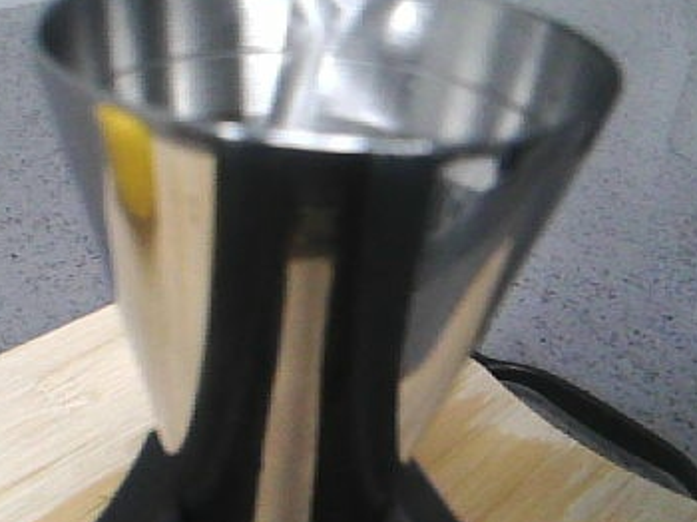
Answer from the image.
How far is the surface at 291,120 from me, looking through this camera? Approx. 10.4cm
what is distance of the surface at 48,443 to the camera Approx. 27.3cm
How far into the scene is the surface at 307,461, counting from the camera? Approx. 8.3cm
